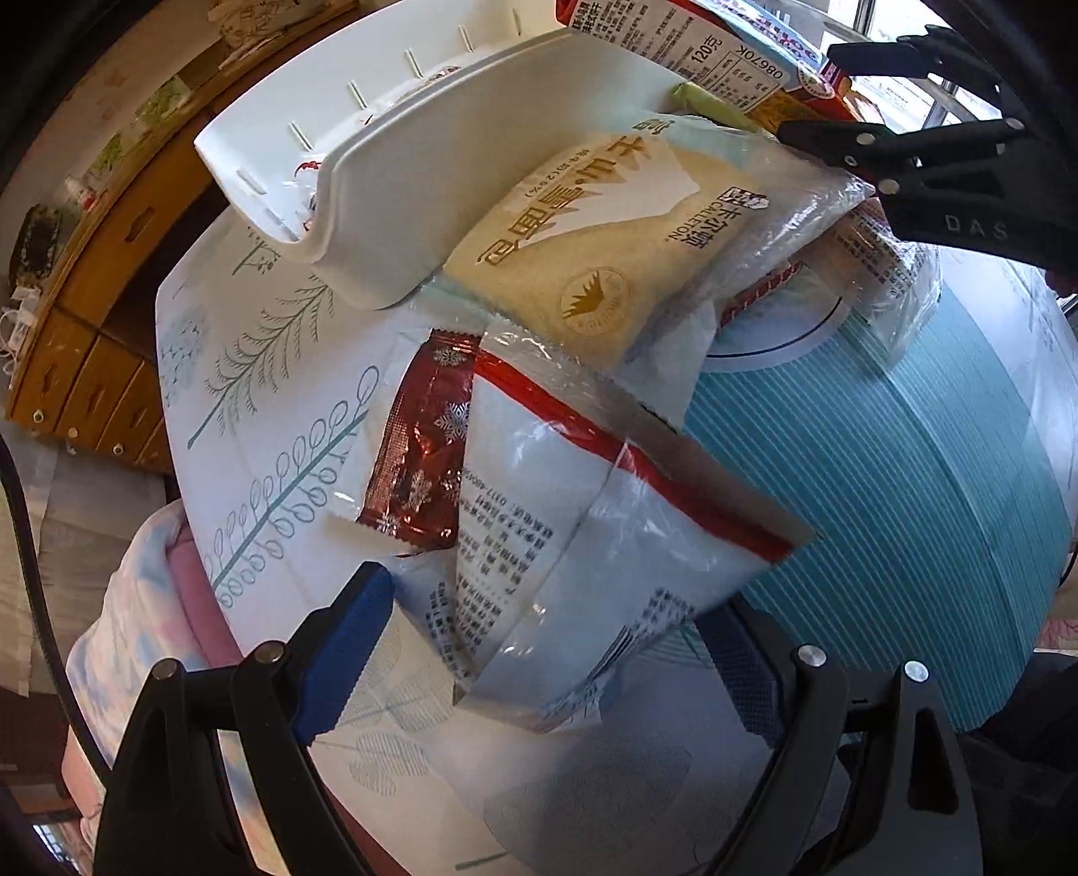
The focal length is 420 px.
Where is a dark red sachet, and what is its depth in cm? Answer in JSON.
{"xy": [425, 445], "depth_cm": 13.8}
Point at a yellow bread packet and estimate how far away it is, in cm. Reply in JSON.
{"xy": [593, 250], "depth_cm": 11.4}
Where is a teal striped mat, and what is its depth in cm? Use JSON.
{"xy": [876, 472], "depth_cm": 12.3}
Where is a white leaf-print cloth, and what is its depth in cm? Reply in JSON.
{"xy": [270, 405], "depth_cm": 17.3}
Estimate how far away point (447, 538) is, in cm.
13.5
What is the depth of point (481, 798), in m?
0.119
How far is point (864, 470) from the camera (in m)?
0.125
